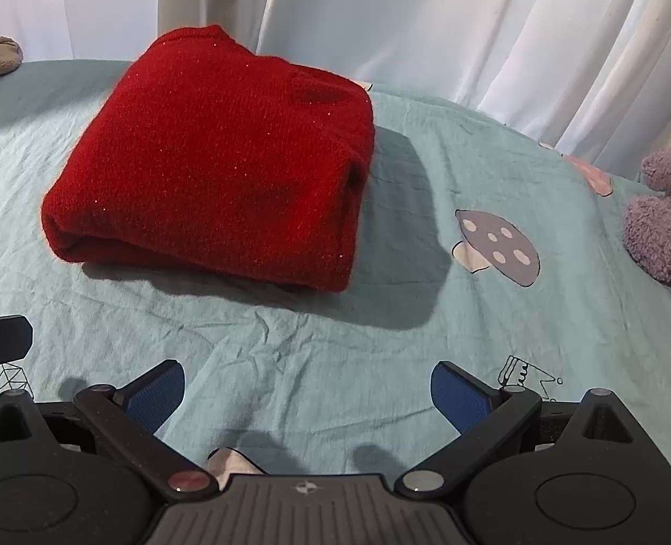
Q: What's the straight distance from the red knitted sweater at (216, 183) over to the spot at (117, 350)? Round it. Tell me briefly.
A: Straight line: 5 inches.
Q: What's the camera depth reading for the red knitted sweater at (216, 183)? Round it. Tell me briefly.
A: Estimated at 9 inches.
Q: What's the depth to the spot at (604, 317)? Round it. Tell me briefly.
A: Roughly 12 inches from the viewpoint.
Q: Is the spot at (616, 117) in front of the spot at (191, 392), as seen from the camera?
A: No.
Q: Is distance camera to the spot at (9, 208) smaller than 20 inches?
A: Yes.
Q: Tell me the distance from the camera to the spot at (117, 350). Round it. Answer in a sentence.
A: Its depth is about 9 inches.
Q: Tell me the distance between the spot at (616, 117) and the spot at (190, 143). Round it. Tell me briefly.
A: Roughly 25 inches.
